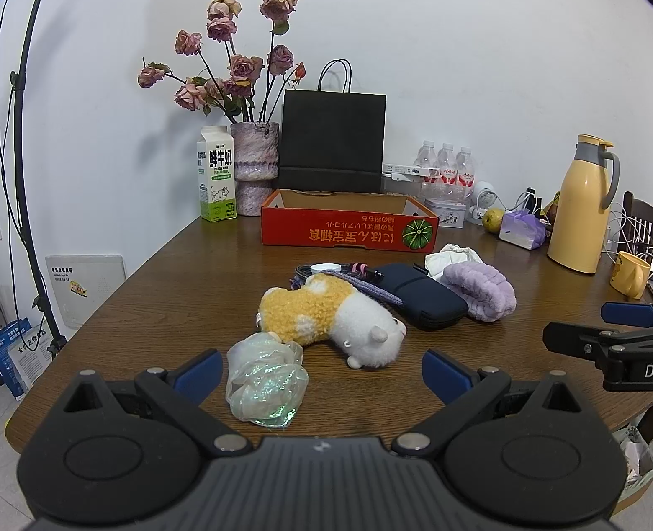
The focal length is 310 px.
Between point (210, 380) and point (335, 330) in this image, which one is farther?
point (335, 330)

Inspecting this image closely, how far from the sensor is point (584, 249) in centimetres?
51.6

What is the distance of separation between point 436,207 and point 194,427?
2.634 ft

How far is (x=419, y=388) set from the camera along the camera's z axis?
0.246 metres

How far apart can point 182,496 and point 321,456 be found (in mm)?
29

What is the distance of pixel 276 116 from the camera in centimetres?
79.4

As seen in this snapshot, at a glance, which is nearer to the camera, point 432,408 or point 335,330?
point 432,408

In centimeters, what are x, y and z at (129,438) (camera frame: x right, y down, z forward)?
(-4.3, 3.7, 5.0)

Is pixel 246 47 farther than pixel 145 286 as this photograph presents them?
Yes

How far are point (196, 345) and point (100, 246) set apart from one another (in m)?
0.907

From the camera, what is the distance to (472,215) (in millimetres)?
880

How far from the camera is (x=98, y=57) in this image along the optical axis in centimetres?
64.1

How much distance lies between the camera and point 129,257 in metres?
0.910

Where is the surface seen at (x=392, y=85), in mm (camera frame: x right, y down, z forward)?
(187, -514, 770)

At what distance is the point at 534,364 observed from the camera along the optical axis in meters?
0.269

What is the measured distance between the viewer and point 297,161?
2.420 feet

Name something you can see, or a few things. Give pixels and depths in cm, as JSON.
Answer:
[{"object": "yellow thermos", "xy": [582, 207], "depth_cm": 50.1}, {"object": "yellow-and-white plush toy", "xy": [330, 316], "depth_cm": 28.3}, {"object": "milk carton", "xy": [216, 172], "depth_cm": 68.4}, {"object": "black paper bag", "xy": [334, 140], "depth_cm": 72.3}, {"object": "lilac fluffy cloth", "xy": [482, 291], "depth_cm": 33.3}, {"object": "open red cardboard box", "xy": [348, 227], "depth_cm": 55.4}]

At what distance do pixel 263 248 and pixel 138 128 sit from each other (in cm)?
63.3
